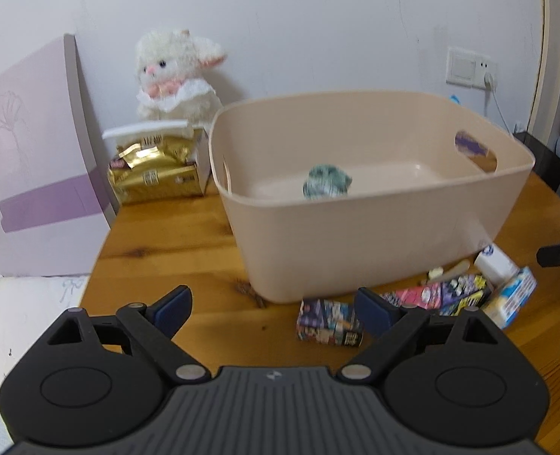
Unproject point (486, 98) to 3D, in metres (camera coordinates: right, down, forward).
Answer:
(0.555, -0.338, 0.543)

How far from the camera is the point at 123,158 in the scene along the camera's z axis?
349 mm

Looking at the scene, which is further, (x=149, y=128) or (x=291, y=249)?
(x=149, y=128)

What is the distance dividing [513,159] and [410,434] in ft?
0.986

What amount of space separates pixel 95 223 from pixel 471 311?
0.645 metres

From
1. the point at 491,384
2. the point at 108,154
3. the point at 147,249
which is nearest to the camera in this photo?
the point at 491,384

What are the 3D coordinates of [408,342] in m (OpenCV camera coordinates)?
(0.039, 0.035, 0.074)

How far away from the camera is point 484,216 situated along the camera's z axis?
196 mm

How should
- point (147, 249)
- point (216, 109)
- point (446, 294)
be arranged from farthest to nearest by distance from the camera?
point (216, 109) → point (147, 249) → point (446, 294)

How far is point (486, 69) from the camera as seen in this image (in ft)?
1.583

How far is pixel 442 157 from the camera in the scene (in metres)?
0.337

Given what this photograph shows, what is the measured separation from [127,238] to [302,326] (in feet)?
0.816

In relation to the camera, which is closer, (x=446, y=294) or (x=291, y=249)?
(x=291, y=249)

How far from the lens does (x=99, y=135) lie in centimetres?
51.1

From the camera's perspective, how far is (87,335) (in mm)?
68

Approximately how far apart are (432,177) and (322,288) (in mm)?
261

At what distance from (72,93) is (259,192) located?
0.430 m

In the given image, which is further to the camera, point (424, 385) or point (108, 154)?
point (108, 154)

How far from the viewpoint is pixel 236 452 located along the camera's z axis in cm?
3.7

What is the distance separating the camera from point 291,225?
0.163m

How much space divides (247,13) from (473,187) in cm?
47.7

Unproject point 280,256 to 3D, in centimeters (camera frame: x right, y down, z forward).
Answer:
(0.1, 1.9, 18.4)

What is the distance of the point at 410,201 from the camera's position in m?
0.159
